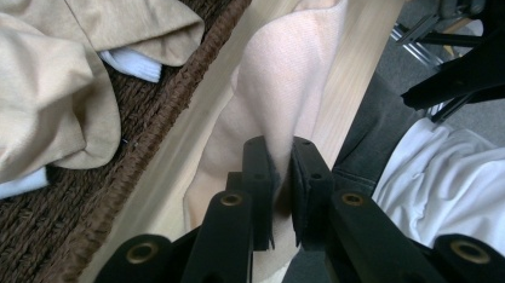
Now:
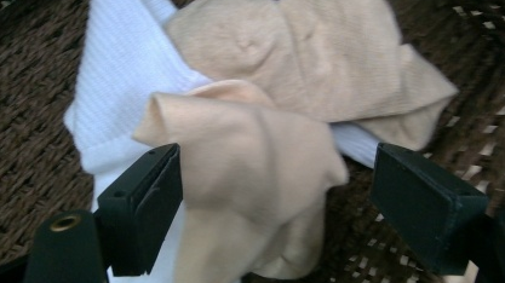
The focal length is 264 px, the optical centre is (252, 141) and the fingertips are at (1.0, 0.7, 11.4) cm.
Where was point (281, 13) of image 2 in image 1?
out of view
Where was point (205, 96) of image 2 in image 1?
out of view
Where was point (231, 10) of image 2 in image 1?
out of view
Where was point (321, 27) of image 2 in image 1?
out of view
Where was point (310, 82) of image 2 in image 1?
[83, 20]
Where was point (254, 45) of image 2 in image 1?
out of view
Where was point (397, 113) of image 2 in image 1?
[152, 35]
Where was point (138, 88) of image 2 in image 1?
out of view
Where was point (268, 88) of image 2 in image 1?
[41, 25]
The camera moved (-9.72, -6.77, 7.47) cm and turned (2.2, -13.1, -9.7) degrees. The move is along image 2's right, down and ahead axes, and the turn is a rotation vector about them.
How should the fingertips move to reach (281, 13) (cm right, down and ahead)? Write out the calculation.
In image 1: out of view, so can't triangulate
Depth by eye ≈ 13.9 cm
Right of the camera = (x - centre x) * depth / focal length = (281 - 252) * 13.9 / 264 = 1.5 cm
Down from the camera = (y - centre y) * depth / focal length = (13 - 141) * 13.9 / 264 = -6.7 cm
From the fingertips = (right, down, depth) - fingertips = (1.5, -6.7, 13.9) - (1.0, 0.7, 11.4) = (0.5, -7.4, 2.5) cm
Would closing now pinch that exact spot? no
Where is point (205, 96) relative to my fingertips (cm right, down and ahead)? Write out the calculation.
In image 1: out of view, so can't triangulate
Depth by eye ≈ 12.0 cm
Right of the camera = (x - centre x) * depth / focal length = (205 - 252) * 12.0 / 264 = -2.1 cm
Down from the camera = (y - centre y) * depth / focal length = (96 - 141) * 12.0 / 264 = -2.0 cm
From the fingertips = (right, down, depth) - fingertips = (-2.1, -2.0, 12.0) - (1.0, 0.7, 11.4) = (-3.1, -2.7, 0.6) cm
Would closing now pinch that exact spot? no
